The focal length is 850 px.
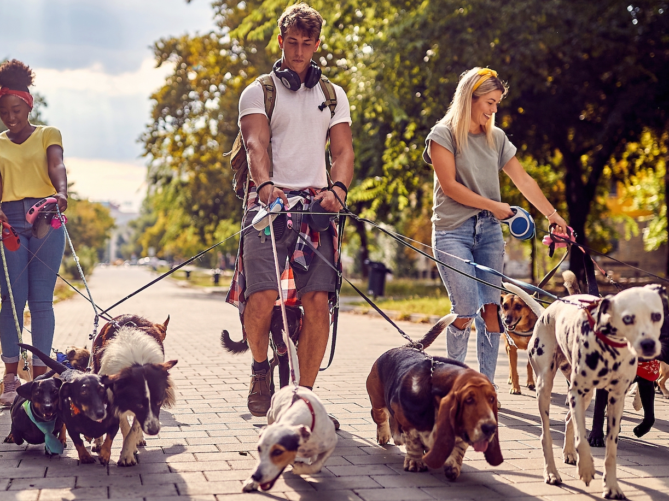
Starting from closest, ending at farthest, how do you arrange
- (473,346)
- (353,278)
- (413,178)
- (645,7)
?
(473,346), (645,7), (413,178), (353,278)

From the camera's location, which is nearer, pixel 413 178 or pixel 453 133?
pixel 453 133

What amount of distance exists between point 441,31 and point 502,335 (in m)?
8.96

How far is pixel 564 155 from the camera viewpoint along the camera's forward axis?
23.8m

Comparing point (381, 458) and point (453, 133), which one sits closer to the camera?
point (381, 458)

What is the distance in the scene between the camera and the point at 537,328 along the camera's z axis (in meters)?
4.70

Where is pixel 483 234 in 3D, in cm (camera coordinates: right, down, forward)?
(104, -11, 611)

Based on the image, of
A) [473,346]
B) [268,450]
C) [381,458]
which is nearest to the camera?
[268,450]

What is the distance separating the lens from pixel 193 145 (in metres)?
32.1

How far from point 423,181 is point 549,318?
17.4 metres

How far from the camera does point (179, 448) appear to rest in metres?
5.12

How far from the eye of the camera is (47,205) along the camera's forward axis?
6.16 metres

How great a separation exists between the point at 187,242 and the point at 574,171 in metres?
37.5

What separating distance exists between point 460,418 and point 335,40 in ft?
53.4

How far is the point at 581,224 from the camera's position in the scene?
79.8ft

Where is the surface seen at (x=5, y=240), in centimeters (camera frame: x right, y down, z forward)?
(-242, -8, 608)

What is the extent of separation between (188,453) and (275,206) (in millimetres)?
1553

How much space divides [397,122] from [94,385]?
51.2 feet

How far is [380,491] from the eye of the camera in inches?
165

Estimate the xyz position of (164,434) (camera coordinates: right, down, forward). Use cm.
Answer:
(-113, 122, 559)

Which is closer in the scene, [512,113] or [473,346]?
[473,346]

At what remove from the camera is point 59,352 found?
573 cm

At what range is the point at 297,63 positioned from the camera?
18.0ft
